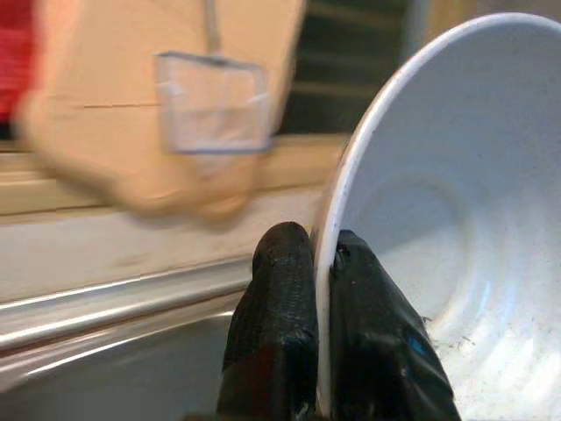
What depth would a depth sensor at the camera report for the white bowl near (456, 229)?
A. 20.9 centimeters
B. 14.9 centimeters

B

checking depth order, the surface at (536, 358) or the surface at (161, 235) nearer the camera?
A. the surface at (536, 358)
B. the surface at (161, 235)

A

Would you say the surface at (387, 248) or the surface at (152, 223) is farther from the camera?
A. the surface at (152, 223)
B. the surface at (387, 248)

A

Check whether the distance from the camera to the surface at (195, 234) is below 91 centimeters.
A. Yes
B. No

A

From this vantage point, how far off is the surface at (533, 130)?
A. 5.8 centimeters
B. 13.4 centimeters
C. 20.4 centimeters
D. 8.9 centimeters

B

How much distance separates the camera from the surface at (329, 311)?
A. 14.8 centimeters
B. 7.4 centimeters

B

what's the real distance the white bowl near (456, 229) to the surface at (533, 130)
A. 4.7 centimeters
B. 23.1 centimeters
C. 13.6 centimeters
D. 8.0 centimeters

A

